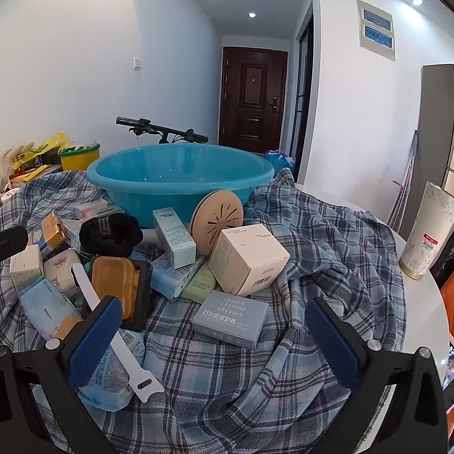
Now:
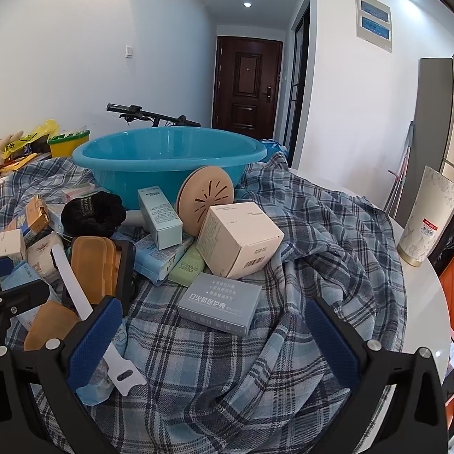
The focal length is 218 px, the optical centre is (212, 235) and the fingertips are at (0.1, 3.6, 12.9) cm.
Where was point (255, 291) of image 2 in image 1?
[263, 307]
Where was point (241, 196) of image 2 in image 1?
[249, 215]
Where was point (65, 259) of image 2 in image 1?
[86, 277]
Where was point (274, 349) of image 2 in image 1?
[279, 360]
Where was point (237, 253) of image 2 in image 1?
[247, 274]
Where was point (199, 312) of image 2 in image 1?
[211, 326]
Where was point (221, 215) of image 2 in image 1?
[232, 238]
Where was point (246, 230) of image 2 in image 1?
[255, 252]
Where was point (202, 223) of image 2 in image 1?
[214, 245]
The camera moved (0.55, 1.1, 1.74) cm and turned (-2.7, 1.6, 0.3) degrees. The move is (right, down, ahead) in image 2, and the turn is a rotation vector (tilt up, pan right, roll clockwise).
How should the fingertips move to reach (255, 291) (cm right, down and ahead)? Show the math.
Same point in image 1: (263, 307)
Lens distortion: small
With the camera's turn undone = (263, 307) rotated by (2.7, -1.6, -0.3) degrees = (256, 295)
Shift in y = 295 − 291 = 4 px, too small to triangulate
Estimated depth ≈ 18.7 cm
Right of the camera ≈ 3.9 cm
Down from the camera ≈ 5.0 cm
Offset = (right, down, depth) − fingertips = (3.9, 5.0, 18.7) − (0.1, 3.6, 12.9) = (3.8, 1.4, 5.8) cm
Would closing now pinch that exact spot? no
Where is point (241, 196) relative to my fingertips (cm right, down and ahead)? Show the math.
Same point in image 1: (249, 215)
Lens distortion: small
With the camera's turn undone = (249, 215) rotated by (2.7, -1.6, -0.3) degrees = (243, 205)
Shift in y = 205 − 196 = 9 px, too small to triangulate
Estimated depth ≈ 32.6 cm
Right of the camera ≈ 4.5 cm
Down from the camera ≈ -5.9 cm
Offset = (right, down, depth) − fingertips = (4.5, -5.9, 32.6) − (0.1, 3.6, 12.9) = (4.4, -9.5, 19.7) cm
Would closing now pinch that exact spot? no
